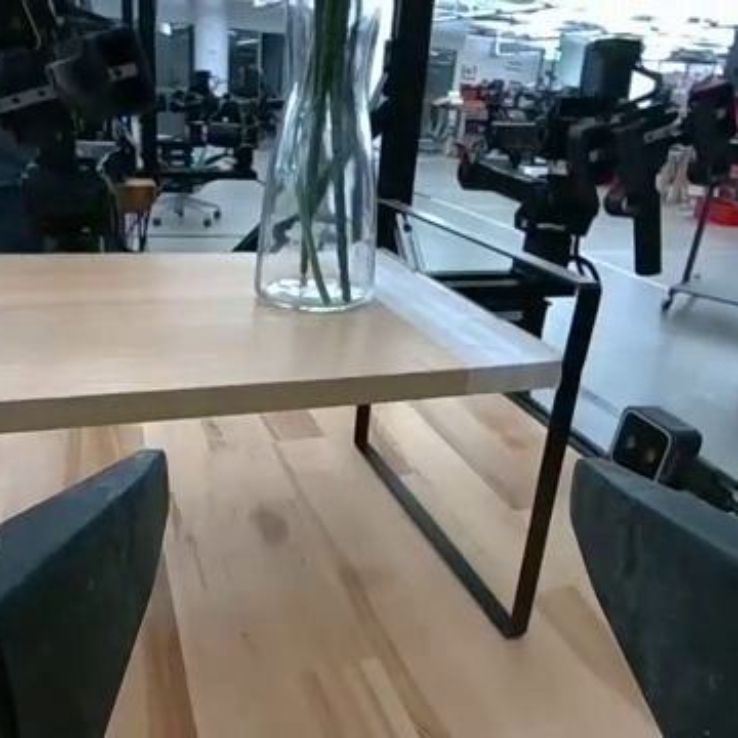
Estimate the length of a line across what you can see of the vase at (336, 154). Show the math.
Real span ≈ 4.5 cm
Edges: (273, 153), (372, 156)
Apparent span = sqrt((372 - 273)^2 + (156 - 153)^2) = 99 px
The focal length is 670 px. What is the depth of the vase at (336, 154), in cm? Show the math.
Distance = focal length * real span / apparent span = 670 * 4.5 / 99 = 30.5 cm
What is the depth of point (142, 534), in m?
0.093
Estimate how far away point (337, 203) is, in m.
0.302
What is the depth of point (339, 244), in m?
0.306
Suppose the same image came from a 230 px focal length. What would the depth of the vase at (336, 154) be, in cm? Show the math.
Distance = focal length * real span / apparent span = 230 * 4.5 / 99 = 10.5 cm
